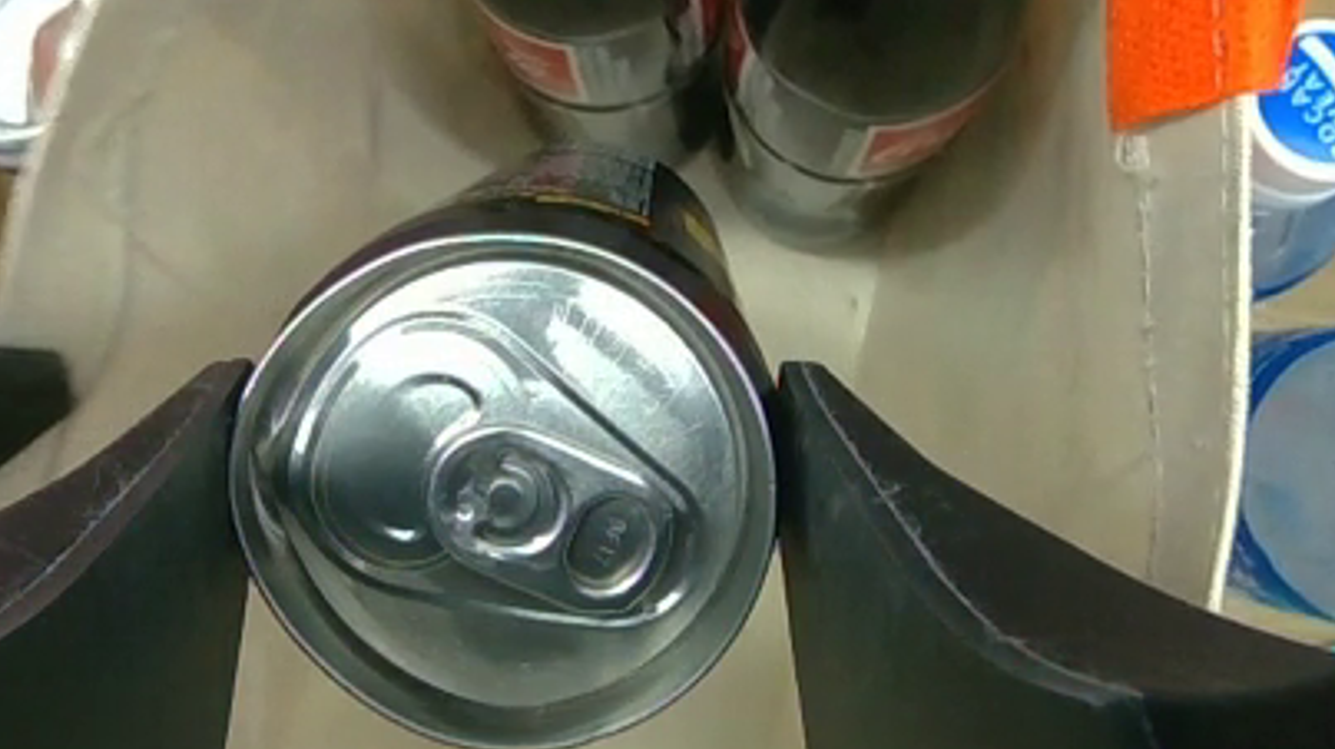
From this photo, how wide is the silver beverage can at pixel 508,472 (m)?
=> For the silver beverage can at pixel 508,472, the width is 0.055 m.
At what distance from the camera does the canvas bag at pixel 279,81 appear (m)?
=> The canvas bag at pixel 279,81 appears at a camera distance of 0.262 m.
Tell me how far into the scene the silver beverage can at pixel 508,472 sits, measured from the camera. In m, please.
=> The range from the camera to the silver beverage can at pixel 508,472 is 0.127 m.
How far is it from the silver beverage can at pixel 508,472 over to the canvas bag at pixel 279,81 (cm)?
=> The Euclidean distance from the silver beverage can at pixel 508,472 to the canvas bag at pixel 279,81 measures 15.4 cm.
